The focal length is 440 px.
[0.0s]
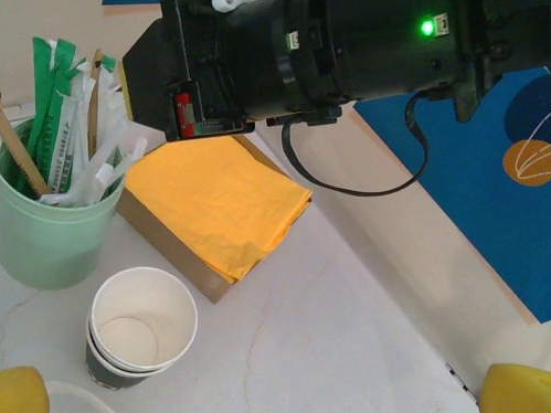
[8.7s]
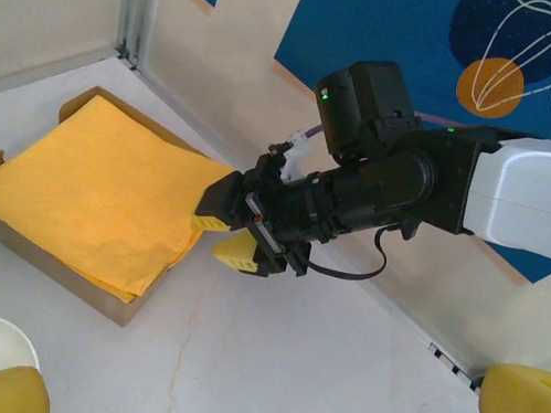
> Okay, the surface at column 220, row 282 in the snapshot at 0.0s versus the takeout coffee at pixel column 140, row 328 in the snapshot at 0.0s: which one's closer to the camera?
The takeout coffee at pixel column 140, row 328 in the snapshot at 0.0s
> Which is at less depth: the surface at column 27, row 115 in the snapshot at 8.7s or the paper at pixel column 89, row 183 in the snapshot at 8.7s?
The paper at pixel column 89, row 183 in the snapshot at 8.7s
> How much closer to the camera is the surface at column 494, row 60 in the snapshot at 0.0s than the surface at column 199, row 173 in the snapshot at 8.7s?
35.4 centimetres
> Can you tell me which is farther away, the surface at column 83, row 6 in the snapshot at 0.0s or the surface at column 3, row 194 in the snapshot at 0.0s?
The surface at column 83, row 6 in the snapshot at 0.0s
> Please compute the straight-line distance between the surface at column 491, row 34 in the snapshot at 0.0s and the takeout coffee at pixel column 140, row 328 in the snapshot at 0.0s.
Approximately 38.9 centimetres
